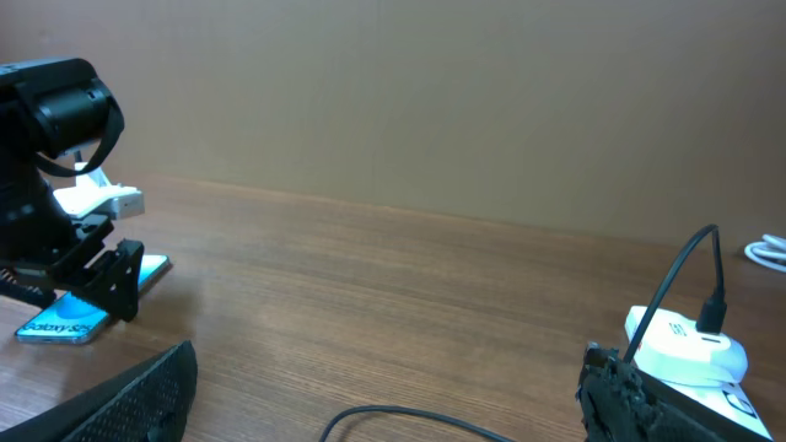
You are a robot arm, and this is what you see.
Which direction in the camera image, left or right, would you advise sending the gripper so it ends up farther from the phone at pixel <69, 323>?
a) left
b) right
b
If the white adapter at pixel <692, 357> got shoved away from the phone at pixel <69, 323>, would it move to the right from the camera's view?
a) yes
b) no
a
